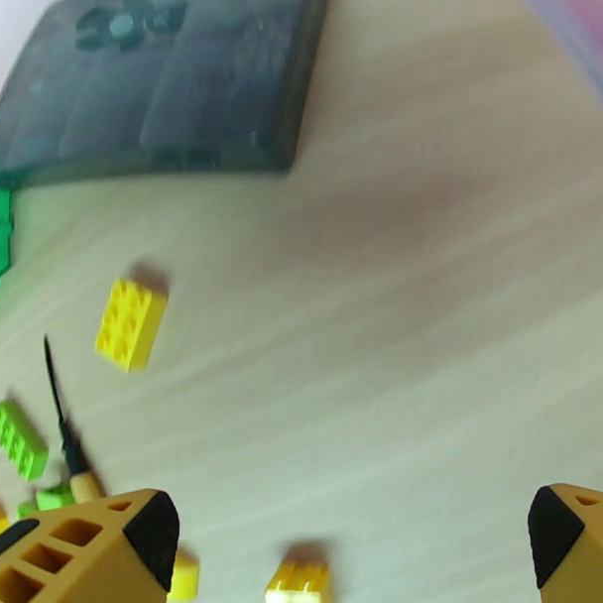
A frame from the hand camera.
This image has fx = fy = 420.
Prompt: Is the claw left of the screwdriver near (84, 486)?
A: Yes
B: No
Response: B

Prompt: Is the end effector's horizontal position to the right of the yellow brick near (134, 312)?
A: Yes
B: No
Response: A

Prompt: Would advancing the gripper 30 centimeters along its pointing direction carry the fingertips beyond the point level with the yellow brick near (134, 312)?
A: Yes
B: No
Response: A

